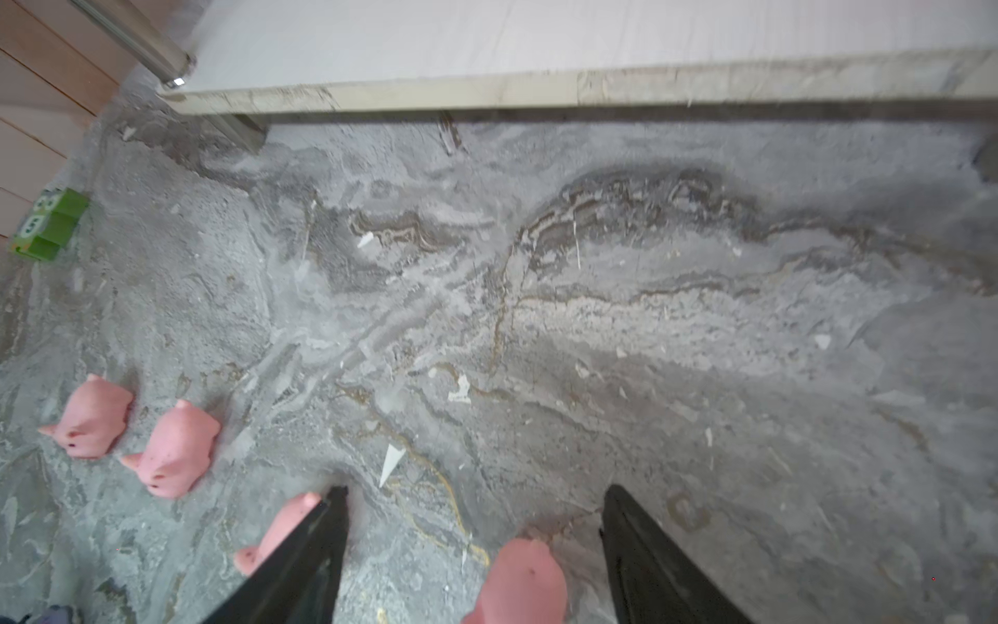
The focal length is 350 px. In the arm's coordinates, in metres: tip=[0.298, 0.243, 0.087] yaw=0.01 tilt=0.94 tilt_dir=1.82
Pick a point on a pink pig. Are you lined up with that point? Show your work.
Pink pig: at (517, 583)
Where the gripper would land if it went straight down: (528, 497)
Error right in the picture ≈ 0.000 m
Error up in the picture ≈ -0.025 m
Picture right, in the arm's axes = (cos(yaw), sin(yaw)) = (cos(0.01), sin(0.01)) = (1.000, 0.010)
Picture up, in the arm's axes = (-sin(yaw), cos(yaw)) = (-0.010, 1.000)
Move = error right × picture right + error up × picture up = 0.000 × (1.000, 0.010) + (-0.025) × (-0.010, 1.000) = (0.000, -0.025) m
Goal = tip + move = (0.298, 0.243) + (0.000, -0.025) = (0.298, 0.218) m
Length of the move = √(0.000² + (-0.025)²) = 0.025 m
Lined up (within 0.02 m)? 0.025 ≥ 0.02, so no
